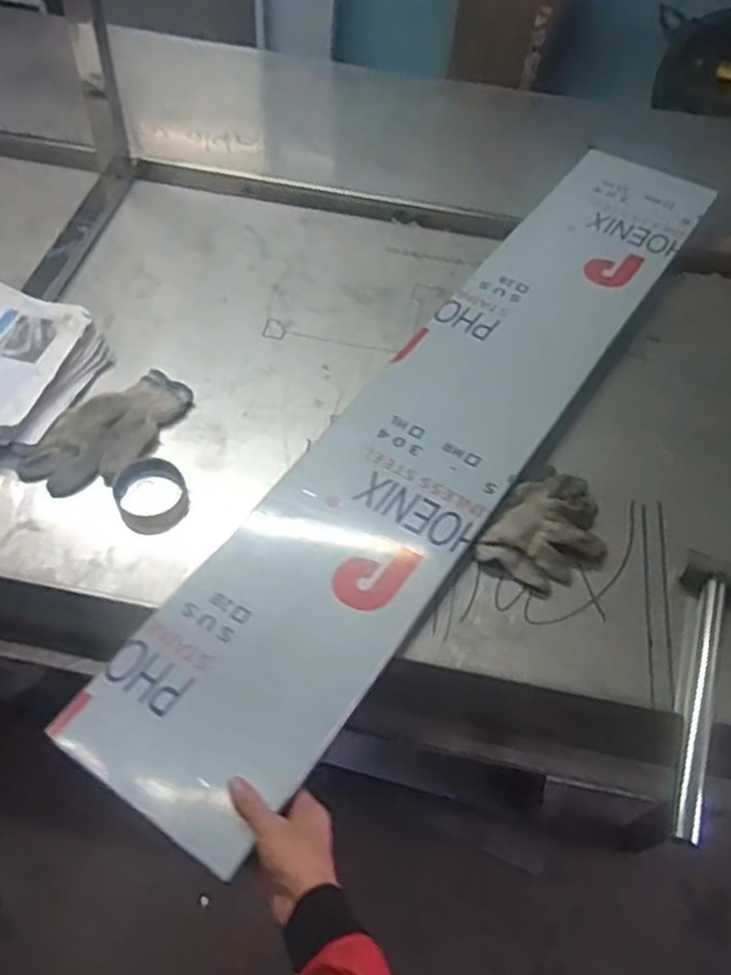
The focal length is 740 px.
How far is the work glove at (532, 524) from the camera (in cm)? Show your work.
Edge pixels: (585, 481), (515, 583)
Real size ≈ 13.8 cm
Apparent size = sqrt((585 - 515)^2 + (583 - 481)^2) = 124 px
Distance from the camera = focal length * real size / apparent size = 740 * 13.8 / 124 = 82.4 cm
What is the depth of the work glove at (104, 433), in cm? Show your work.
Edge pixels: (49, 494), (180, 382)
Real size ≈ 20.4 cm
Apparent size = sqrt((180 - 49)^2 + (494 - 382)^2) = 172 px
Distance from the camera = focal length * real size / apparent size = 740 * 20.4 / 172 = 87.8 cm
